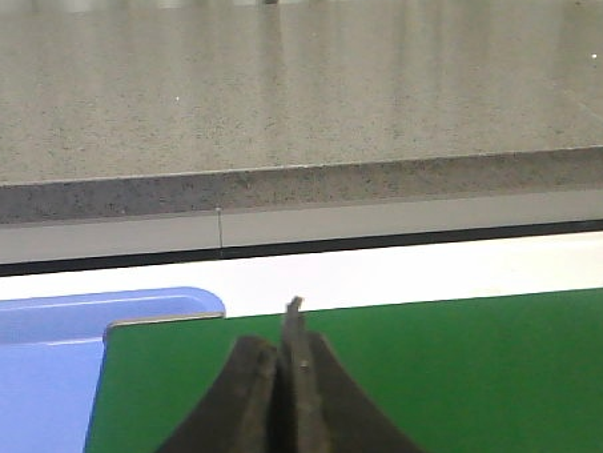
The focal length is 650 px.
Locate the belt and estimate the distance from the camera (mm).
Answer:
(449, 376), 389 mm

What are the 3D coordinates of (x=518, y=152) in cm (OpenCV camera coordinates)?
(19.3, -6.6, 59.3)

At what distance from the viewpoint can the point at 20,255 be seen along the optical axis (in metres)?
0.60

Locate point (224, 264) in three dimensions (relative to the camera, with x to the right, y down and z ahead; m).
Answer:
(-0.073, 0.036, 0.613)

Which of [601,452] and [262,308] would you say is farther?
[262,308]

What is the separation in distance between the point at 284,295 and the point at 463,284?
0.16 metres

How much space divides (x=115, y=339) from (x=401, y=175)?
296mm

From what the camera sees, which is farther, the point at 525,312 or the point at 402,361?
the point at 525,312

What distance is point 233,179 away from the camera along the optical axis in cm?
57.6

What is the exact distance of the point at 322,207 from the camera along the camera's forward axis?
604 millimetres

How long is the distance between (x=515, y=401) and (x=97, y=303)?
0.32m

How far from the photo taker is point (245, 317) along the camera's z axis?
44.0cm

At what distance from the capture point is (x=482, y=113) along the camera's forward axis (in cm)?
66.9

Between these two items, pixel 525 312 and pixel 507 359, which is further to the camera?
pixel 525 312

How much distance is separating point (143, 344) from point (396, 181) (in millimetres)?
283

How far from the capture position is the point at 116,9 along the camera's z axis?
3.620ft

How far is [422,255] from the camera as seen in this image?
0.62 meters

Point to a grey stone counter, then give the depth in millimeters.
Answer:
[250,96], 732 millimeters

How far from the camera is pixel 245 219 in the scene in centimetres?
60.3
